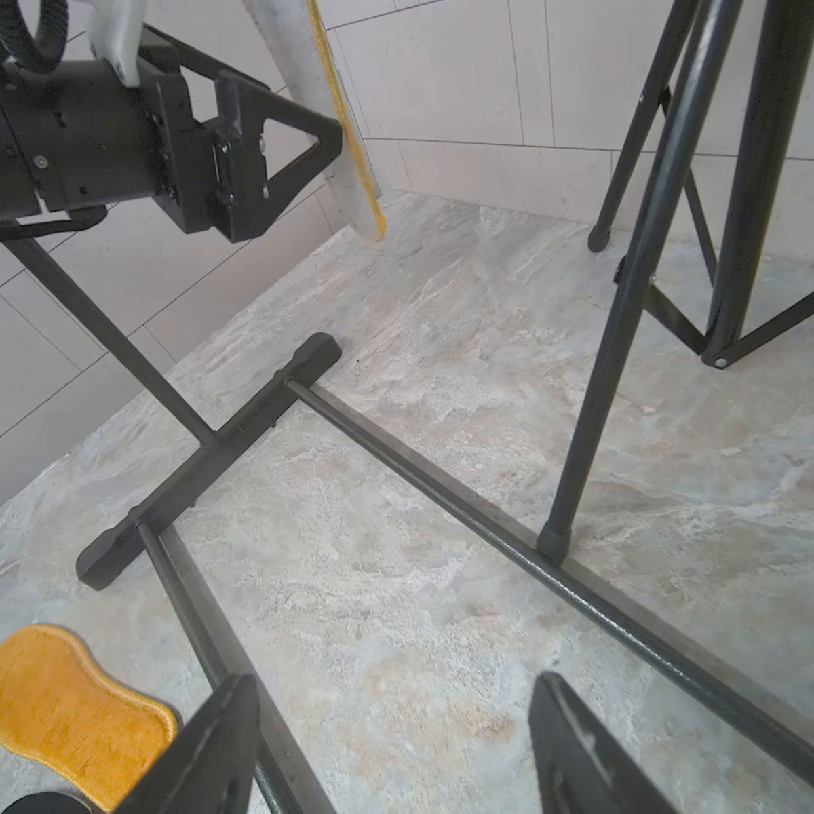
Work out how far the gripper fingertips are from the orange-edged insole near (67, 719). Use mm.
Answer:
381 millimetres
